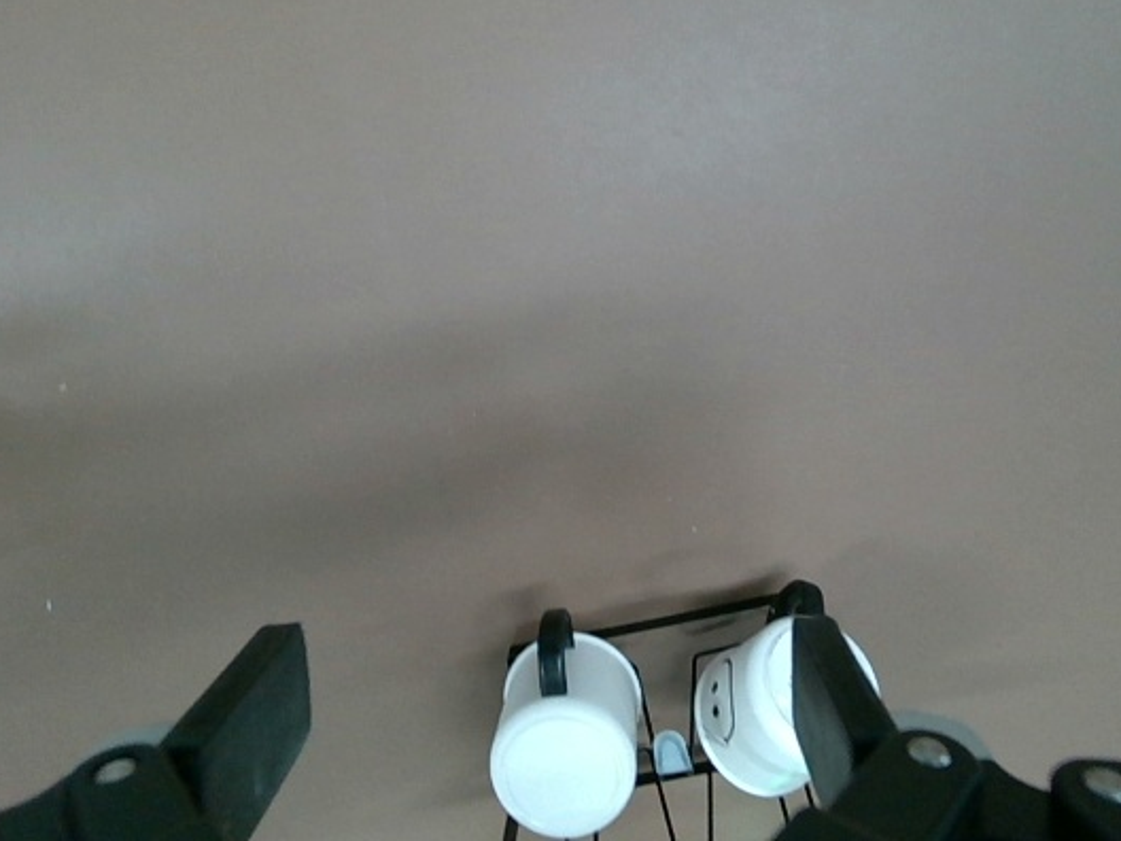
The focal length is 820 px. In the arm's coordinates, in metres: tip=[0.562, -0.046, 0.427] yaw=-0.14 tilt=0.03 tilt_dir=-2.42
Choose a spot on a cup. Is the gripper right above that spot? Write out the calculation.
Cup: pixel (565, 744)
Going straight down, the gripper lands at: (598, 332)
Offset right in the picture: about -0.019 m
Offset up in the picture: about -0.222 m
Picture right, in the arm's axes = (cos(yaw), sin(yaw)) = (cos(-0.14), sin(-0.14)) = (0.990, -0.140)
Picture up, in the arm's axes = (-sin(yaw), cos(yaw)) = (0.140, 0.990)
Move = offset right * picture right + offset up * picture up = -0.019 * (0.990, -0.140) + (-0.222) * (0.140, 0.990) = (-0.050, -0.217) m
Goal = tip + move = (0.562, -0.046) + (-0.050, -0.217) = (0.512, -0.263) m
Length of the move = sqrt((-0.050)^2 + (-0.217)^2) = 0.223 m
Lined up (within 0.02 m)? 0.223 >= 0.02, so no
